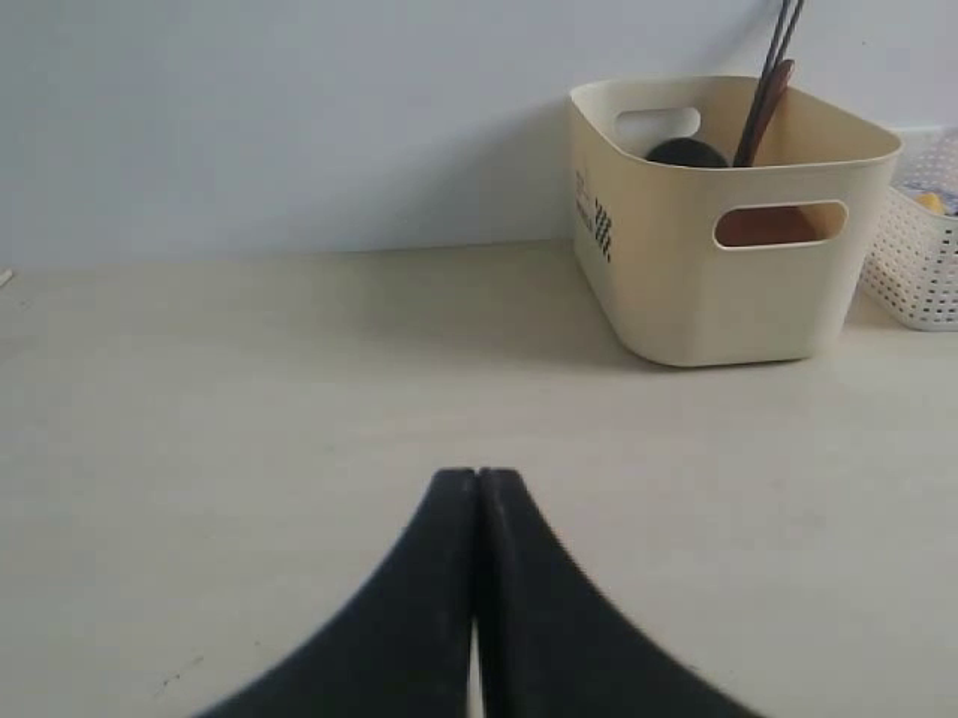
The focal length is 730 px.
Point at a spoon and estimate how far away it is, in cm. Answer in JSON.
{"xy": [767, 105], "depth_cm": 59.1}
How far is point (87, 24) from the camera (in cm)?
57.5
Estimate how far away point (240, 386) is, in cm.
50.2
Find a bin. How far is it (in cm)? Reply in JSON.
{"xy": [720, 301], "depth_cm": 46.5}
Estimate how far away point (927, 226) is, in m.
0.510
